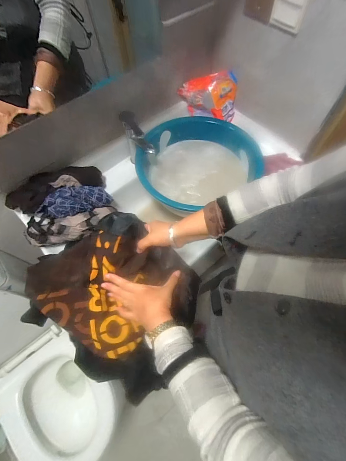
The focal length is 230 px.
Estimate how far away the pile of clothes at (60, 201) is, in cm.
67.2
